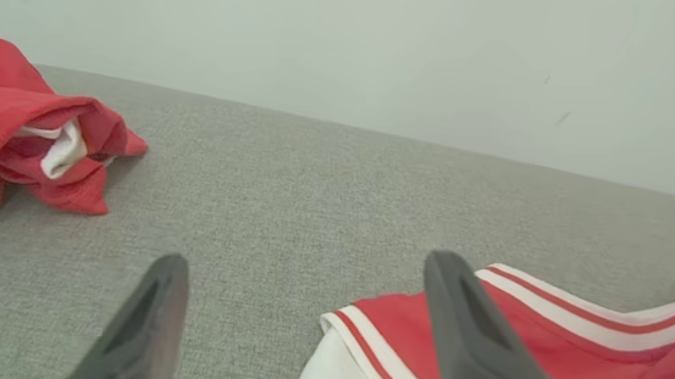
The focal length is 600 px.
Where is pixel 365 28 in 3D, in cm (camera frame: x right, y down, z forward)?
(2.7, -15.8, 61.0)

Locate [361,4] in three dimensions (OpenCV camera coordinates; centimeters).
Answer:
(2.3, -17.8, 60.0)

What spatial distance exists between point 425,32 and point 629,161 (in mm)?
267

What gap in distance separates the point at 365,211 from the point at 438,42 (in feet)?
1.08

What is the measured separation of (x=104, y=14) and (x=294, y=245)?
427 millimetres

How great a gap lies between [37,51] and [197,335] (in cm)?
50.8

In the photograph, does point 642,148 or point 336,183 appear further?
point 642,148

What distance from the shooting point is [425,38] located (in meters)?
0.61

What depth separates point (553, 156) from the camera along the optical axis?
665 mm

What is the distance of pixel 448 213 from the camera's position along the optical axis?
14.00 inches

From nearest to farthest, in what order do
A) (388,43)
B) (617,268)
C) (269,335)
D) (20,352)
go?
(20,352)
(269,335)
(617,268)
(388,43)

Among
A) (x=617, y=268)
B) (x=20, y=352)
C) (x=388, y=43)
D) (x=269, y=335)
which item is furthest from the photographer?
(x=388, y=43)

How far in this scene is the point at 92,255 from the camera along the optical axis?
258 millimetres

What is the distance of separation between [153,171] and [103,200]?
0.04m

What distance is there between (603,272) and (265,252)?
19.0 centimetres

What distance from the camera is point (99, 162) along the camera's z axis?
283 mm

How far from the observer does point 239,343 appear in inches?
9.12

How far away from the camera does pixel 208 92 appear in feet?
2.08

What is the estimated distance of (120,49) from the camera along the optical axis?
617 mm

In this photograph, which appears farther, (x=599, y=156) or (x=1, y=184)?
(x=599, y=156)

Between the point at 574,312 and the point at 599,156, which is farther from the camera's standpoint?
the point at 599,156

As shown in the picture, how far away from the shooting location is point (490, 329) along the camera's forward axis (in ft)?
0.30

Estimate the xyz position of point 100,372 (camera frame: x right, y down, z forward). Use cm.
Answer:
(-3.3, 2.5, 7.8)
